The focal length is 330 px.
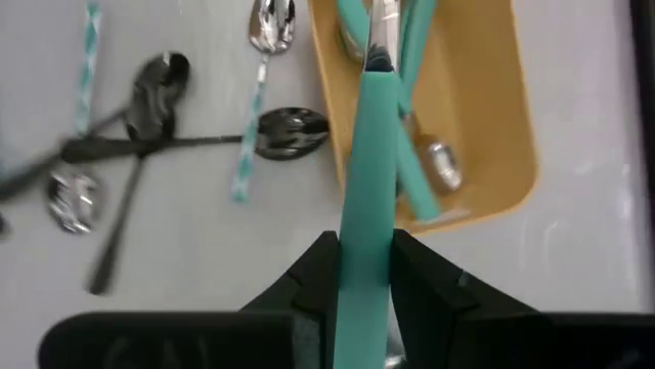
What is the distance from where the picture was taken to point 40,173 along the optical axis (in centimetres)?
24.5

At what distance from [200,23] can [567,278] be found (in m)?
0.423

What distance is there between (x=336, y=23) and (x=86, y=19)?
197 millimetres

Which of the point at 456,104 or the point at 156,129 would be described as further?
the point at 456,104

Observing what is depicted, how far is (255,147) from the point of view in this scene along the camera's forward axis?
10.72 inches

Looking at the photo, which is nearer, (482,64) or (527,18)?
(482,64)

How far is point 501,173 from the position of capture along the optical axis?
0.855ft

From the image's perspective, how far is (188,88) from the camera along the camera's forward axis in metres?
0.270

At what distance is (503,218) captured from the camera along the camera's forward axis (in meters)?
0.321

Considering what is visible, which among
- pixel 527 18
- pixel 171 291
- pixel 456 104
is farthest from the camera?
pixel 527 18

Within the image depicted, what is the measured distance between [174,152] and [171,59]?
71mm

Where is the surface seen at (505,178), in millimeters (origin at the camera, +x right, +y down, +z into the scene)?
(137, -5, 256)

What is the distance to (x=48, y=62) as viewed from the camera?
9.89 inches

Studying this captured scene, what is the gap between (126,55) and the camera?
0.261m

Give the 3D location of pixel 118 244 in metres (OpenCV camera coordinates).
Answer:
(-0.168, 0.047, 0.262)

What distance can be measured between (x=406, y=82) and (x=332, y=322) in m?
0.240

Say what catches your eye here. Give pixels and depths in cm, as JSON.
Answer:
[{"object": "teal-handled spoon", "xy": [365, 154], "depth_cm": 9.1}]

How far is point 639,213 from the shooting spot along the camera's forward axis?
13.68 inches
